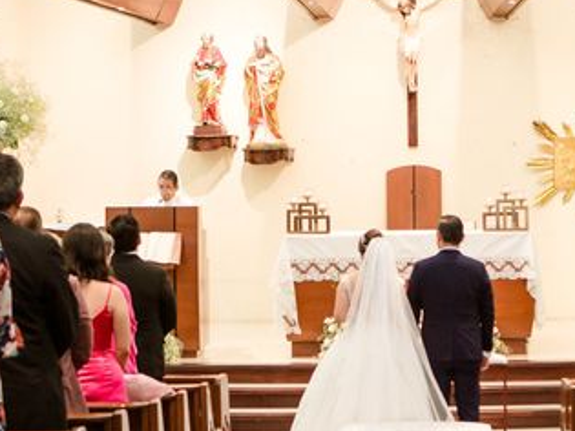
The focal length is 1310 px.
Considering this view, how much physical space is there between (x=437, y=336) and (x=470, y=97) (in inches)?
261

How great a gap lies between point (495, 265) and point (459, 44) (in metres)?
4.29

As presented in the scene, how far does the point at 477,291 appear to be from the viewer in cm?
695

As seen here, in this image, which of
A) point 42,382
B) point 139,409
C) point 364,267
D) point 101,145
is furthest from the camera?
point 101,145

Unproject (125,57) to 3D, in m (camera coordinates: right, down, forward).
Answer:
(-1.62, -1.57, 13.25)

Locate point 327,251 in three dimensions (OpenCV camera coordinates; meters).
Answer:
(0.29, 0.26, 9.57)

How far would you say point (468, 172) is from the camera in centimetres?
1320

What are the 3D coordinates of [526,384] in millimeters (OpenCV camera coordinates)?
(1632, 1152, 8814)

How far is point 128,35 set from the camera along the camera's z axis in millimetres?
13270

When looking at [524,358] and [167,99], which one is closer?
[524,358]

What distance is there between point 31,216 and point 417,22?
901cm

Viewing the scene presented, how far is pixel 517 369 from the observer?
8976mm

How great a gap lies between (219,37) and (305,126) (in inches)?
48.6

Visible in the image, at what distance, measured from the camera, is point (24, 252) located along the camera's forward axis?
374cm

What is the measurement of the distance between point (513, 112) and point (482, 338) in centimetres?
640

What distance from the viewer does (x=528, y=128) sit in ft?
43.1

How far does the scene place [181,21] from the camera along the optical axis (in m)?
13.2

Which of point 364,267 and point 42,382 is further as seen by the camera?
point 364,267

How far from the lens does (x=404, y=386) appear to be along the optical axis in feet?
20.6

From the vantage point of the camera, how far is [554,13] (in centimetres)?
1310

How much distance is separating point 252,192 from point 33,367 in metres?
9.50

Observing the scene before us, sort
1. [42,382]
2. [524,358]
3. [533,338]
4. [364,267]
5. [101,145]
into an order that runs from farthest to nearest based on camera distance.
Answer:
[101,145]
[533,338]
[524,358]
[364,267]
[42,382]
